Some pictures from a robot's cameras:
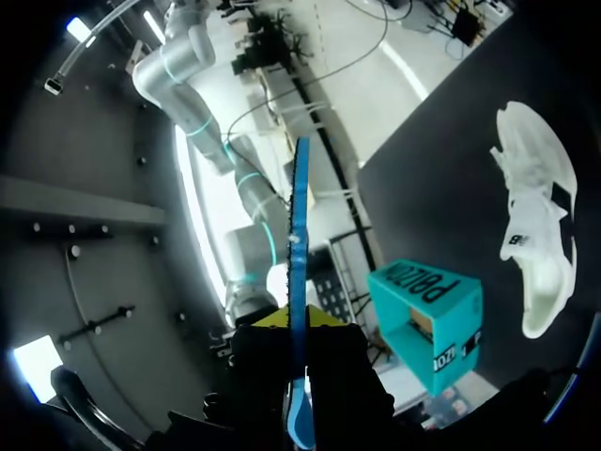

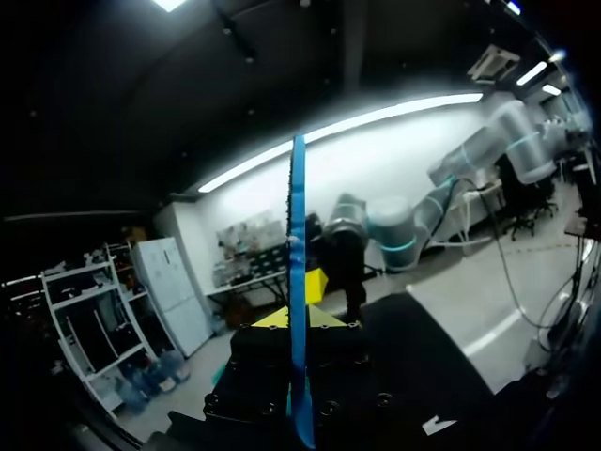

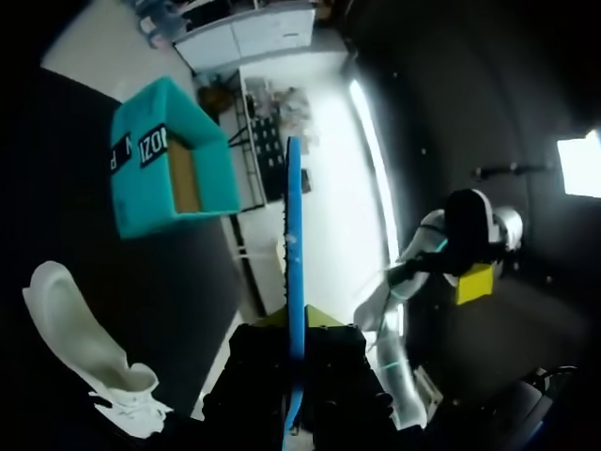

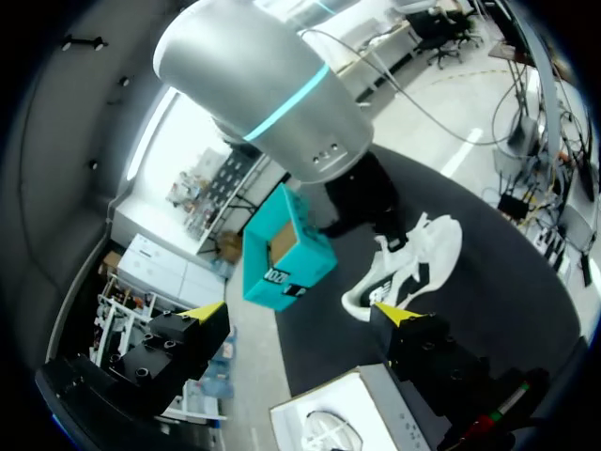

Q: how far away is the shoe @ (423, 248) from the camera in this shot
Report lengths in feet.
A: 1.0 feet
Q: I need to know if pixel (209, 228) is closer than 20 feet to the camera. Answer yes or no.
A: yes
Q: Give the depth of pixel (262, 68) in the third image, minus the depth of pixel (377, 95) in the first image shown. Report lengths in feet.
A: 3.1 feet
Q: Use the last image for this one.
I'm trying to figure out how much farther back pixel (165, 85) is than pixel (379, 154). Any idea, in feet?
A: 3.3 feet
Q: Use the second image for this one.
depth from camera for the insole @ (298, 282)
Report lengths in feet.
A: 0.3 feet
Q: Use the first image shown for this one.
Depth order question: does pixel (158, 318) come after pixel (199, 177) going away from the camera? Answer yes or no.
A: no
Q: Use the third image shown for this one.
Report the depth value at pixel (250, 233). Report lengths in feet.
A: 10.2 feet
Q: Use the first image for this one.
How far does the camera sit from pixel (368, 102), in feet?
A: 5.3 feet
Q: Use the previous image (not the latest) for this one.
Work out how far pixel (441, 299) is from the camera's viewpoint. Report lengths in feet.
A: 8.9 feet
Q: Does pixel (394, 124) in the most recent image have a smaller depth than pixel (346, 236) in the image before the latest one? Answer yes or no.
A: yes
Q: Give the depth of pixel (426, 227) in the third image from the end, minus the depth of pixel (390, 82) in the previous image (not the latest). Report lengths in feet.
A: -6.7 feet
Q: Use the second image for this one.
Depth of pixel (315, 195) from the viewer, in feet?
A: 10.2 feet
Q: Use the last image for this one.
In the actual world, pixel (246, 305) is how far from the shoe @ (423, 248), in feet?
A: 8.2 feet
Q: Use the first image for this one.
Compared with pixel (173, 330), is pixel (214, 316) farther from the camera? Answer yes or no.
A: yes
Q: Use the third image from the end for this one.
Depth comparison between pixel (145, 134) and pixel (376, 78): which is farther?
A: pixel (376, 78)
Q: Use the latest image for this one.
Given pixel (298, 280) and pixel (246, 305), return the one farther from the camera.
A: pixel (246, 305)
